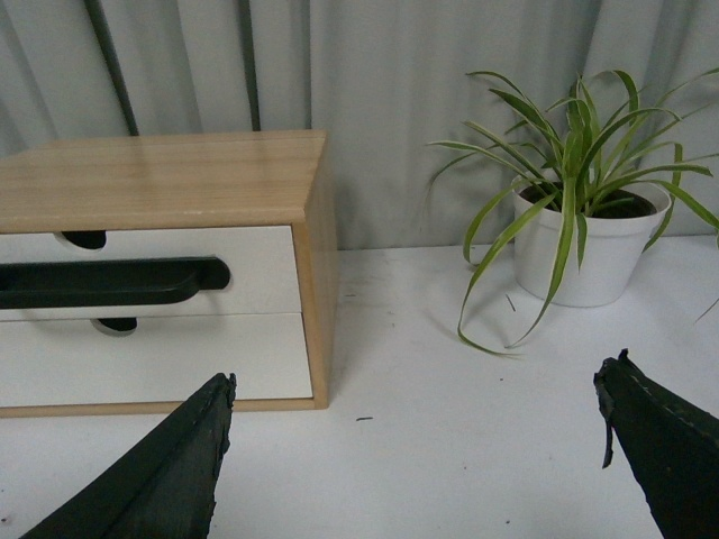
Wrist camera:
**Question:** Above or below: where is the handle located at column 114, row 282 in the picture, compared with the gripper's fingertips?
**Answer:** The handle located at column 114, row 282 appears above the gripper's fingertips in the picture.

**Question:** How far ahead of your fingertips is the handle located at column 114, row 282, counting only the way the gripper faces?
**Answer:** Estimated 21.1 cm.

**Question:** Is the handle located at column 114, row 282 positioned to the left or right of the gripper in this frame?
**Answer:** Going by the photo, left.

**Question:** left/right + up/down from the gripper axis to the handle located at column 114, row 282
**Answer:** It's 19.4 cm left and 10.3 cm down.

